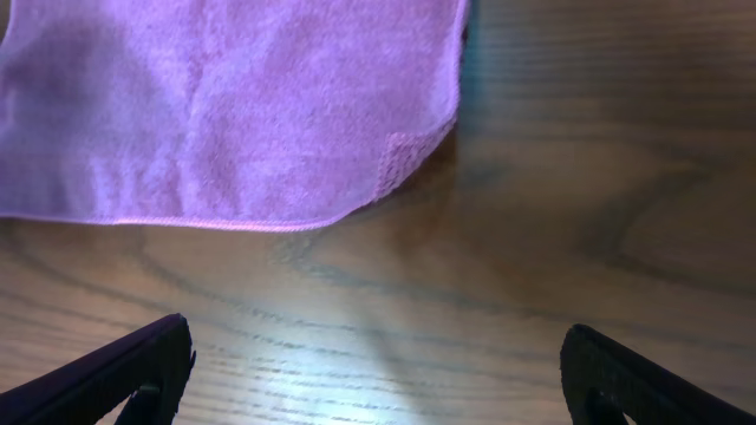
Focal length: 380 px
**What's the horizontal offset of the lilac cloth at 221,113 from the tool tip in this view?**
Left 8.3 centimetres

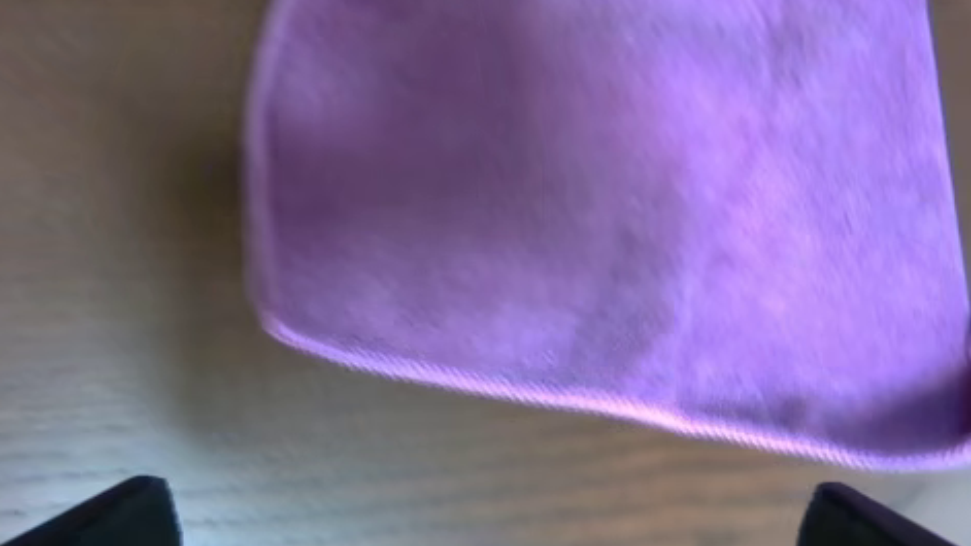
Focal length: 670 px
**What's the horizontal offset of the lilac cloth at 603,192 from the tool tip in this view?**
Right 3.7 centimetres

